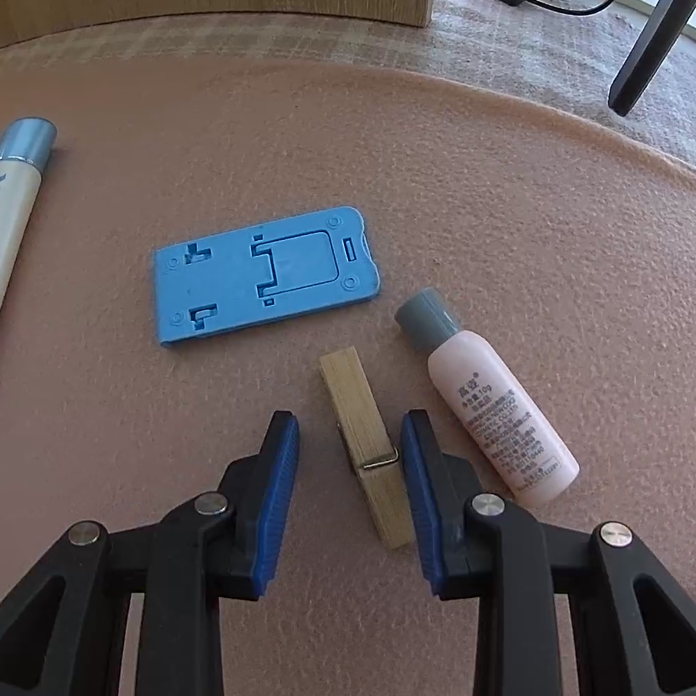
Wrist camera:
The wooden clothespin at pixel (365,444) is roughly 13 mm across.
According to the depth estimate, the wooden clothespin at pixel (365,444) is 120 mm from the camera.
